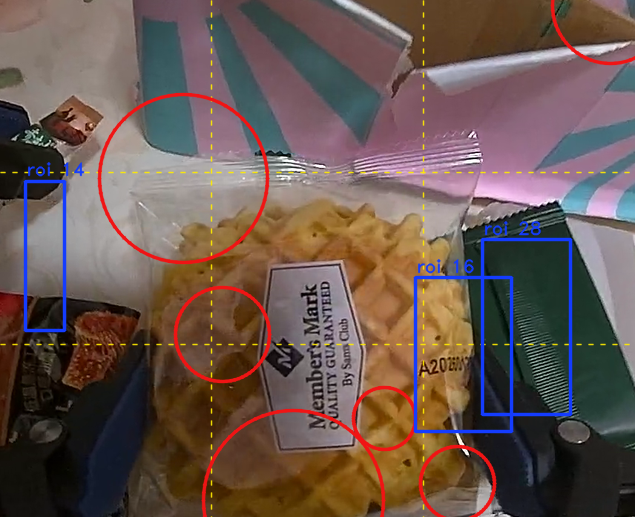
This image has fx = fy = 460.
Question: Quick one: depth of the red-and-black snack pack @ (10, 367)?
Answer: The z-distance from the camera to the red-and-black snack pack @ (10, 367) is 10.8 cm.

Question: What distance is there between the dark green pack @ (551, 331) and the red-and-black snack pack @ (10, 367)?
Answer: The Euclidean distance from the dark green pack @ (551, 331) to the red-and-black snack pack @ (10, 367) measures 16.0 cm.

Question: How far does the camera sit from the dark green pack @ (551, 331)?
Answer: The dark green pack @ (551, 331) is at a depth of 12.3 cm.

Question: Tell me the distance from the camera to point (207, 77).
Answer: The camera's distance to point (207, 77) comes out to 13.8 cm.

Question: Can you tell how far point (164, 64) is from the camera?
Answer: From the lens, point (164, 64) is about 13.4 cm away.

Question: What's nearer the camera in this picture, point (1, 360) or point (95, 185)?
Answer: Comparing point (1, 360) and point (95, 185), the smaller distance from the camera belongs to point (1, 360).

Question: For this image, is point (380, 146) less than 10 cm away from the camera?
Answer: no

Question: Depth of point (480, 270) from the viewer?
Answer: The camera depth at point (480, 270) is 13.8 cm.

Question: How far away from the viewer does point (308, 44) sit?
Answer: The estimated depth of point (308, 44) from the camera is 12.4 cm.

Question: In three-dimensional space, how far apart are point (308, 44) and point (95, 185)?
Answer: The straight-line distance between point (308, 44) and point (95, 185) is 9.7 cm.

